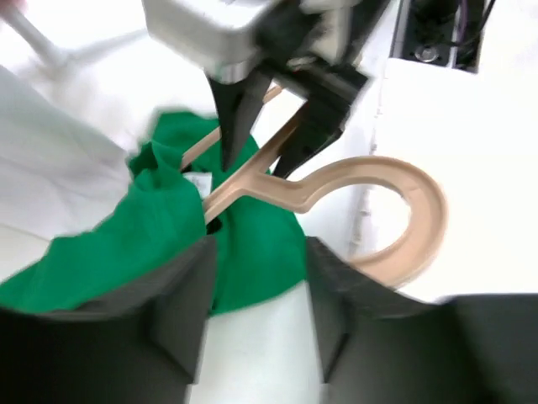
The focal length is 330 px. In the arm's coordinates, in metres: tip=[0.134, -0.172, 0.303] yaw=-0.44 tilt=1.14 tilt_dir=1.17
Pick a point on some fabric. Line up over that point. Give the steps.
Fabric: pixel (256, 229)
Spot straight below the gripper: (285, 273)
Gap right in the image: about -0.033 m
Gap up in the image: about 0.051 m
Image right, in the arm's axes = (cos(yaw), sin(yaw)) = (cos(-0.44), sin(-0.44)) = (0.905, -0.426)
Image up, in the arm's axes = (-sin(yaw), cos(yaw)) = (0.426, 0.905)
Move = gap right * image right + gap up * image up = -0.033 * (0.905, -0.426) + 0.051 * (0.426, 0.905) = (-0.008, 0.060) m
New position = tip + move = (0.134, -0.172) + (-0.008, 0.060) = (0.126, -0.112) m
Distance to move = sqrt((-0.008)^2 + 0.060^2) = 0.061 m
Lined up to begin with (within 0.02 m)? 0.061 >= 0.02, so no
